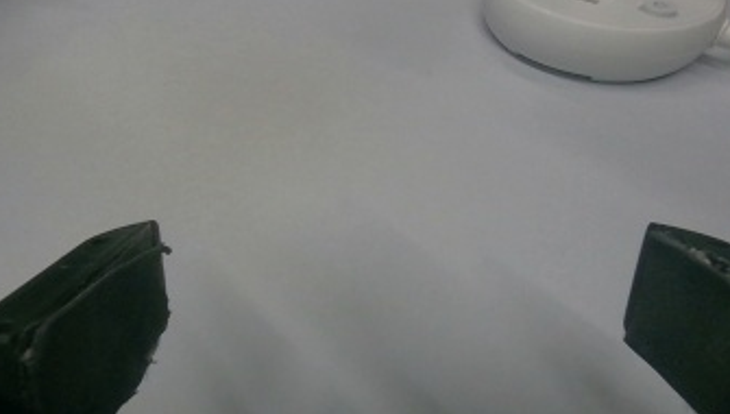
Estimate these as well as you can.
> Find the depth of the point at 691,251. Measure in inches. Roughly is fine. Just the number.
3
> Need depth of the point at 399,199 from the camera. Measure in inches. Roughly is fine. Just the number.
7
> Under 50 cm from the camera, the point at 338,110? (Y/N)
Y.
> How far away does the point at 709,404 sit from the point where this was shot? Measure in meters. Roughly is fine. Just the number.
0.07
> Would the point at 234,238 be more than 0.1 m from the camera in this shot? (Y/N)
Y.
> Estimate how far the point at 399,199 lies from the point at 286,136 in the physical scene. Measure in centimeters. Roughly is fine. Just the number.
6
